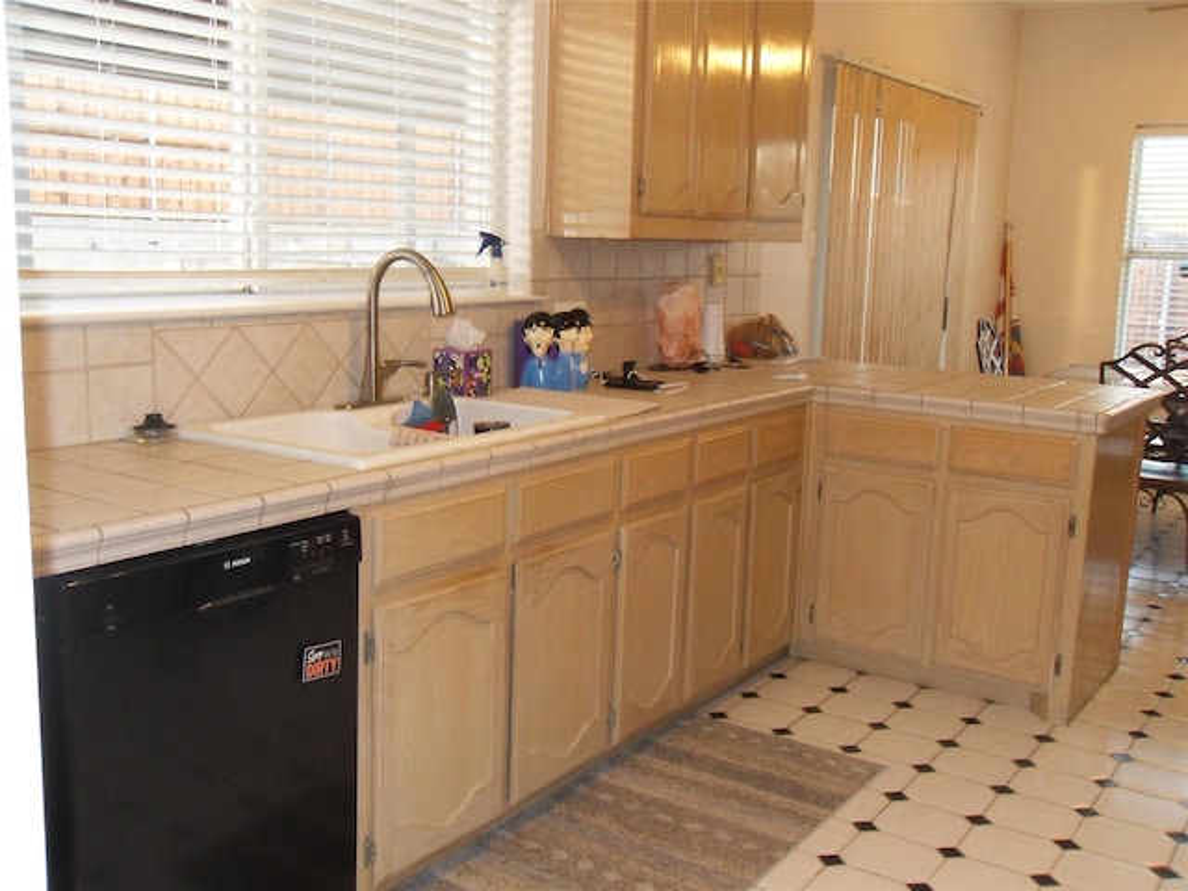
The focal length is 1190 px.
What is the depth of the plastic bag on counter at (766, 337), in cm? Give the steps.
Edges: (725, 344), (794, 338)
Actual size ≈ 24.8 cm
Size in pixels = √((794 - 725)² + (344 - 338)²) = 69 px
Distance from the camera = focal length · actual size / size in pixels = 1190 · 24.8 / 69 = 427.7 cm
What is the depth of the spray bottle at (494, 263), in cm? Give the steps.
Edges: (492, 232), (492, 290)
Actual size ≈ 16.7 cm
Size in pixels = 290 - 232 = 58 px
Distance from the camera = focal length · actual size / size in pixels = 1190 · 16.7 / 58 = 342.6 cm
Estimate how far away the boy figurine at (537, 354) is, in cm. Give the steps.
Edges: (539, 311), (535, 388)
Actual size ≈ 21.1 cm
Size in pixels = √((539 - 535)² + (388 - 311)²) = 77 px
Distance from the camera = focal length · actual size / size in pixels = 1190 · 21.1 / 77 = 326.1 cm
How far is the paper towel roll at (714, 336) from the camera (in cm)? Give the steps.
Edges: (714, 303), (714, 362)
Actual size ≈ 20.2 cm
Size in pixels = 362 - 303 = 59 px
Distance from the camera = focal length · actual size / size in pixels = 1190 · 20.2 / 59 = 407.4 cm
